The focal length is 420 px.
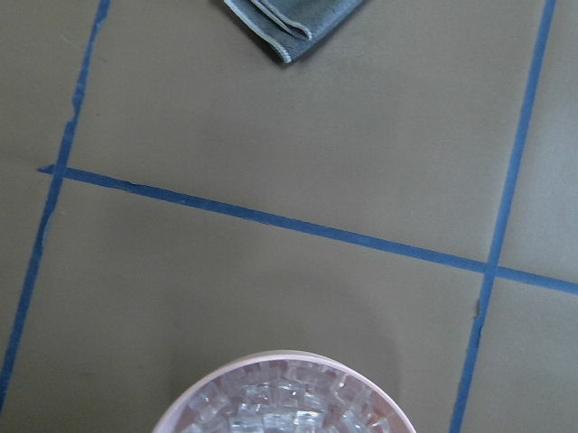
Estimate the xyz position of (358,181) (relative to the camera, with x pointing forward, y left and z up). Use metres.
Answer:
(0.385, -0.063, 0.031)

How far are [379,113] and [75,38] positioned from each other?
28.7cm

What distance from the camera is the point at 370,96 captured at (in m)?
0.387

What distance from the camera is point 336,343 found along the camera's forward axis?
0.379 metres

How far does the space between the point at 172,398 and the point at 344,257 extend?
19.9 centimetres

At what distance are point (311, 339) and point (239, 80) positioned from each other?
0.246 m

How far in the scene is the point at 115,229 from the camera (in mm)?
376

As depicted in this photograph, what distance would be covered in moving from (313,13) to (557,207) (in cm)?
28.7

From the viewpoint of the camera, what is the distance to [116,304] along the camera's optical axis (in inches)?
14.73

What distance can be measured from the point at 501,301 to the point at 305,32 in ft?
0.989

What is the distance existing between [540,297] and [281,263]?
243mm

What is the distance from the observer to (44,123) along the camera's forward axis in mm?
377

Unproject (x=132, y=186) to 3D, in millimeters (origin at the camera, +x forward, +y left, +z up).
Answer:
(378, 143, 26)

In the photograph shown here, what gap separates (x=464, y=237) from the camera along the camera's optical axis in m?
0.386

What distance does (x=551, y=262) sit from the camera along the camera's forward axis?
38.8cm

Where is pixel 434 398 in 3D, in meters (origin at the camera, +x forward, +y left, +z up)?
(0.381, -0.132, -0.167)

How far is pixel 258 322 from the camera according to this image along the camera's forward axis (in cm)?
37.8

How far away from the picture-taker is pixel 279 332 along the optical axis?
14.88 inches
